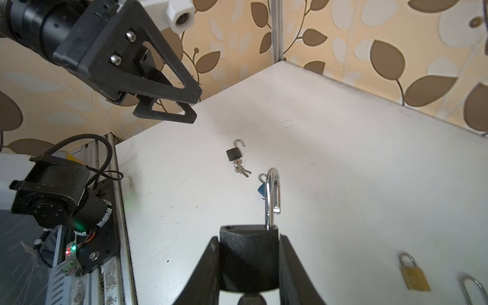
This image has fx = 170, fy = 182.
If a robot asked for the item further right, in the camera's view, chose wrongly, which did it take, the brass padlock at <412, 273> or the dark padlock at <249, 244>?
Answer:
the dark padlock
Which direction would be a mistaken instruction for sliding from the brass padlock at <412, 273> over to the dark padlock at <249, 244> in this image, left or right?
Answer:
right
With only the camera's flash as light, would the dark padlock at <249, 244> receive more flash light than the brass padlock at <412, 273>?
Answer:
yes
